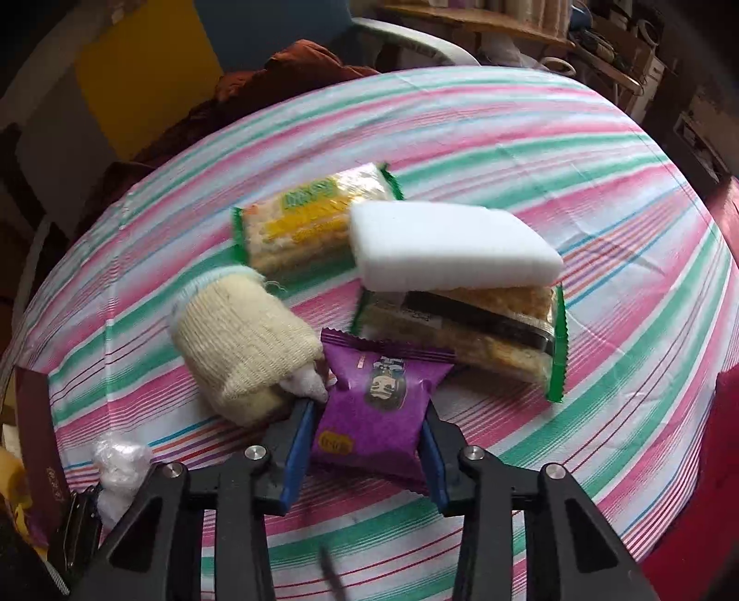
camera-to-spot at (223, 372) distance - 0.101 meters
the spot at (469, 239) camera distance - 0.108 meters
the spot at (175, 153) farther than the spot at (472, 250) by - 0.331 meters
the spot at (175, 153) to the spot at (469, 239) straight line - 0.652 meters
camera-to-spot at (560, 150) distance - 0.181 meters
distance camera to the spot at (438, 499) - 0.067 meters
